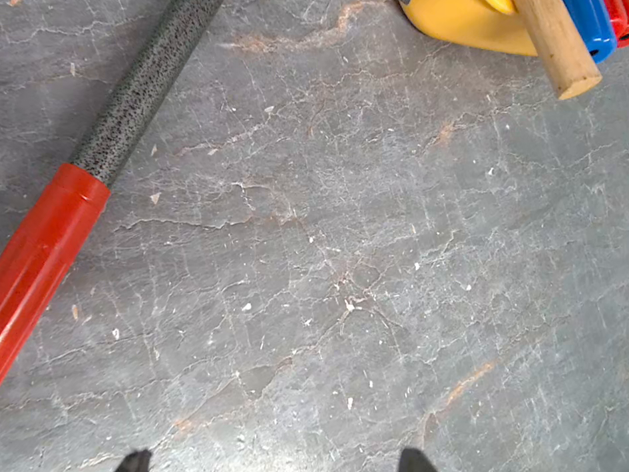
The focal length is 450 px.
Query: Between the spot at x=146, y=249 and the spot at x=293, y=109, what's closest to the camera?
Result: The spot at x=146, y=249
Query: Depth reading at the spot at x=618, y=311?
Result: 46.0 cm
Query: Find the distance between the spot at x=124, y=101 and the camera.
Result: 20.2 cm
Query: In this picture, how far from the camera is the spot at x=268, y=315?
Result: 25.9 cm
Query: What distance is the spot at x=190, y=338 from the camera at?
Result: 23.2 cm
